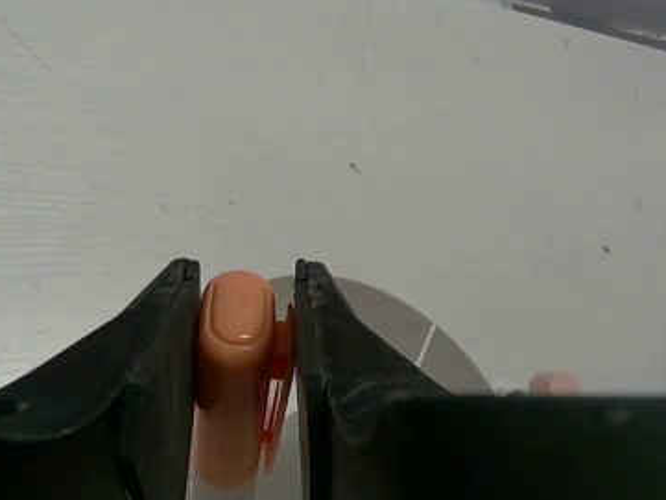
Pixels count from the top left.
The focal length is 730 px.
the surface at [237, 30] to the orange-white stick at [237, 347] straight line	33.1 centimeters.
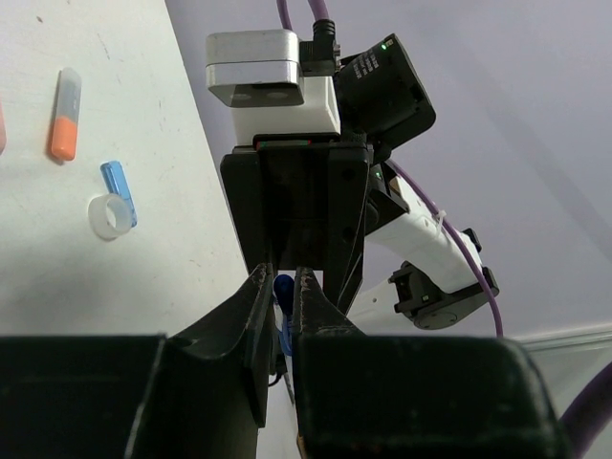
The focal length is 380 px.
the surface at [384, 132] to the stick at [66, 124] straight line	33.1 centimeters.
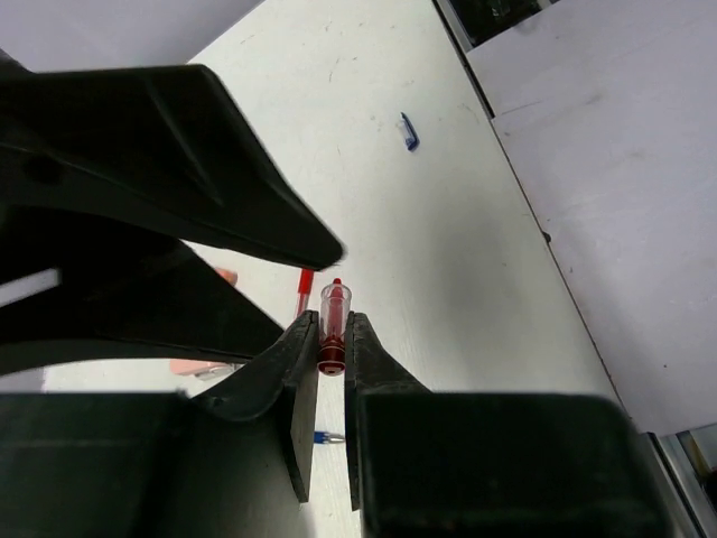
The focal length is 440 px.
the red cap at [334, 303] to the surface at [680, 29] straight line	39.6 centimeters.
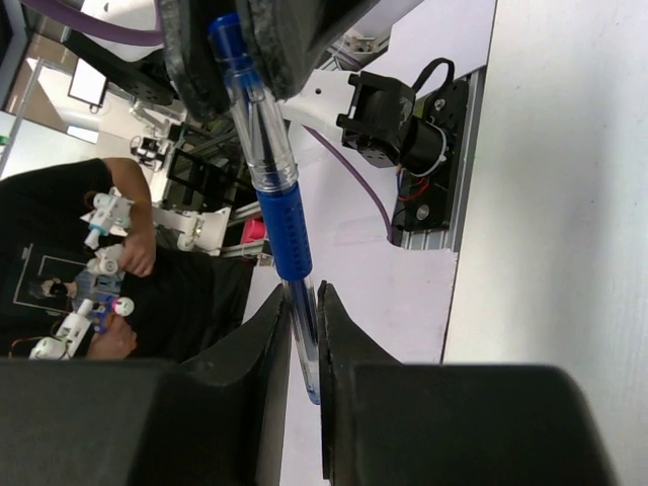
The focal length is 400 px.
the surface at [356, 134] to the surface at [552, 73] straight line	20.9 centimeters.
